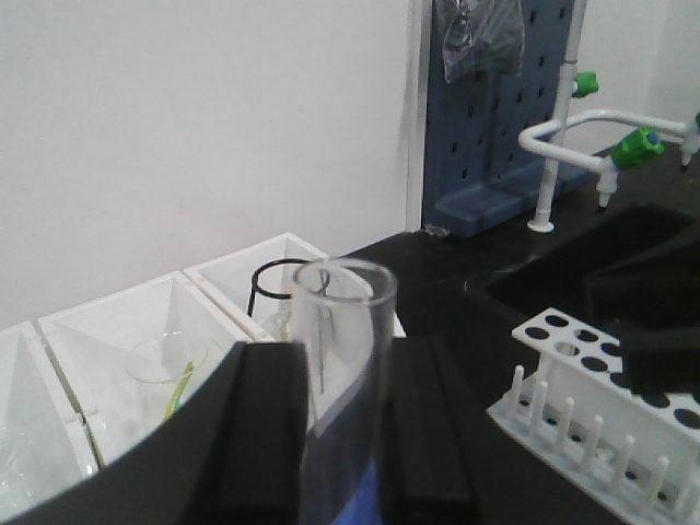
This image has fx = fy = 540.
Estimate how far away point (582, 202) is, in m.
1.051
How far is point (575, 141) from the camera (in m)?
1.271
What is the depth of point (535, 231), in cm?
95.6
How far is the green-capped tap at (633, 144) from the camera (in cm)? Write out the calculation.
Real size ≈ 3.8 cm
Opposite edges: (629, 134), (642, 162)
Size in the image = sqrt((642 - 629)^2 + (162 - 134)^2) = 31 px
Depth = focal length * real size / size in the image = 540 * 3.8 / 31 = 66.2 cm
